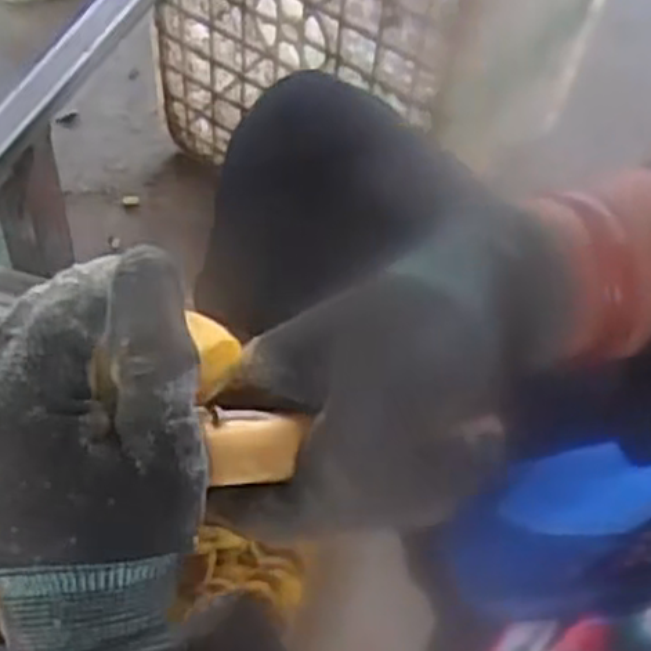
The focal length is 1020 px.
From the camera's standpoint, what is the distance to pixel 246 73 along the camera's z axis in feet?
3.52

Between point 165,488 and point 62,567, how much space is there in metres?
0.04

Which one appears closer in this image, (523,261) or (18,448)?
(18,448)

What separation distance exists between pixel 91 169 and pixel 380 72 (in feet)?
1.35

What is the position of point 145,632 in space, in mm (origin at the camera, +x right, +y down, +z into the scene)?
(-50, 86, 276)

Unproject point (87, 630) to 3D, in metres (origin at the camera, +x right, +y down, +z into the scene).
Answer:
(-0.066, 0.085, 0.271)

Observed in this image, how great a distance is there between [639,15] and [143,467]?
4.461 feet

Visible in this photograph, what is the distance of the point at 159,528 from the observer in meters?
0.27

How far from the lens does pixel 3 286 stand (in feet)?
2.59

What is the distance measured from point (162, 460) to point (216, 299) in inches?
23.68

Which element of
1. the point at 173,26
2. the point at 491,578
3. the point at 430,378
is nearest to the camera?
the point at 430,378

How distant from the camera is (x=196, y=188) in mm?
1177

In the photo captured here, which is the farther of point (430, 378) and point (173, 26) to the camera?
point (173, 26)

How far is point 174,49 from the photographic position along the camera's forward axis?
3.567 feet

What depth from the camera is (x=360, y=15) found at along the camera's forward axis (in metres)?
0.96

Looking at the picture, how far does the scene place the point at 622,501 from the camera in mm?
478

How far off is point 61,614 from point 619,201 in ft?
0.82

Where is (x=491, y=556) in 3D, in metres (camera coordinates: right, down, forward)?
(0.079, 0.112, 0.498)

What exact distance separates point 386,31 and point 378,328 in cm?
69.8

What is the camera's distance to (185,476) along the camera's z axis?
0.897ft

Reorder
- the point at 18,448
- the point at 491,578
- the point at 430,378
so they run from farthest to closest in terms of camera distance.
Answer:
the point at 491,578, the point at 430,378, the point at 18,448

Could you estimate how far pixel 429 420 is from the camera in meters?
0.34
